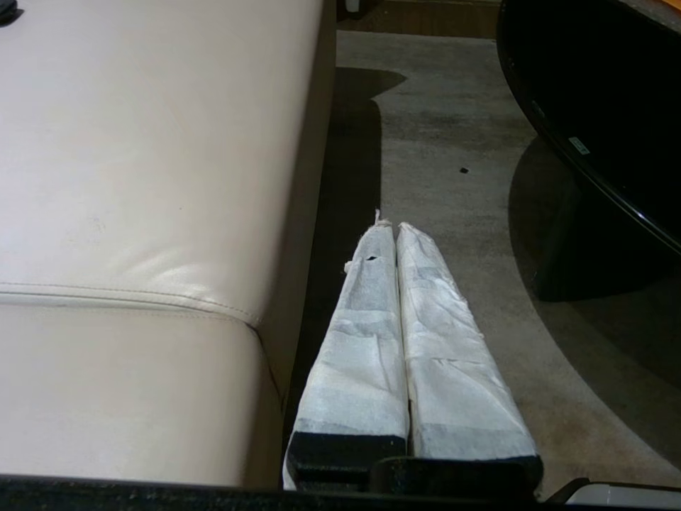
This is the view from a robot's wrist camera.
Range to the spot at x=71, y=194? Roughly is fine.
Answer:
40 centimeters or so.
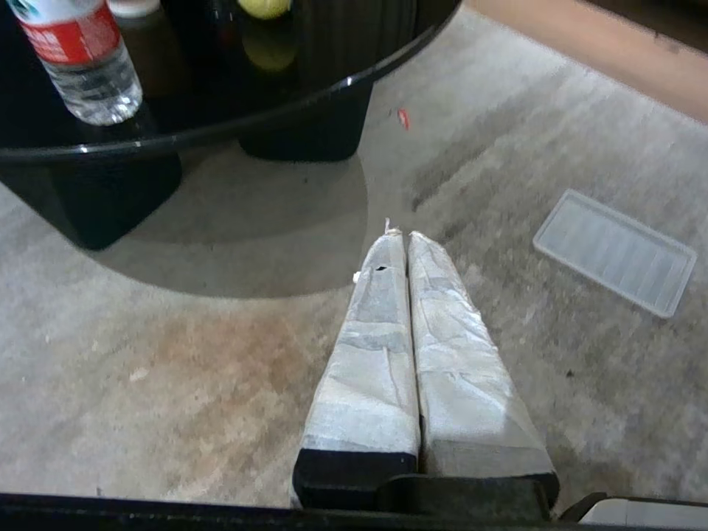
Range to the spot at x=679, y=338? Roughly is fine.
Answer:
79 centimeters or so.
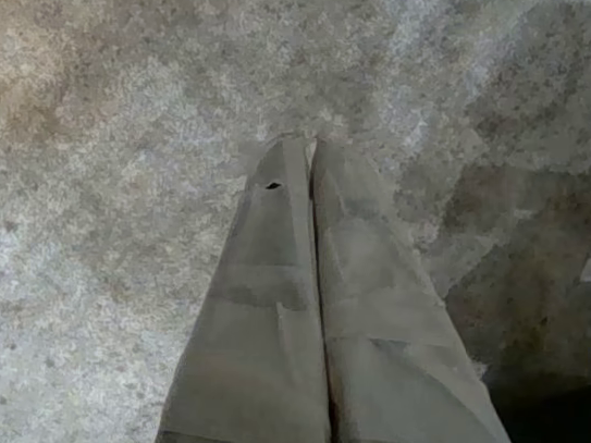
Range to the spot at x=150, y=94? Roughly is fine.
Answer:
45 centimeters or so.
